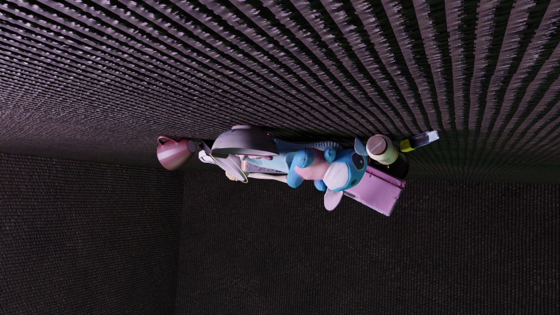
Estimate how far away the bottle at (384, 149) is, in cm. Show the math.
Edges: (366, 150), (398, 150)
Real size parallel to the image plane ≈ 7.1 cm
Size in pixels = 398 − 366 = 32 px
Focal length ≈ 400 px
Distance from the camera = focal length × real size ÷ size in pixels = 400 × 7.1 ÷ 32 = 88.8 cm
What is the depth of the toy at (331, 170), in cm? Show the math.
Edges: (287, 174), (364, 174)
Real size parallel to the image plane ≈ 18.5 cm
Size in pixels = 364 − 287 = 77 px
Distance from the camera = focal length × real size ÷ size in pixels = 400 × 18.5 ÷ 77 = 96.1 cm
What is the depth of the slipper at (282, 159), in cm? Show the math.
Edges: (241, 166), (342, 148)
Real size parallel to the image plane ≈ 26.1 cm
Size in pixels = √((342 − 241)² + (166 − 148)²) = 103 px
Distance from the camera = focal length × real size ÷ size in pixels = 400 × 26.1 ÷ 103 = 101.4 cm
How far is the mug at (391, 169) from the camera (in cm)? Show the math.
Edges: (370, 158), (407, 174)
Real size parallel to the image plane ≈ 11.7 cm
Size in pixels = √((407 − 370)² + (174 − 158)²) = 40 px
Distance from the camera = focal length × real size ÷ size in pixels = 400 × 11.7 ÷ 40 = 117.0 cm
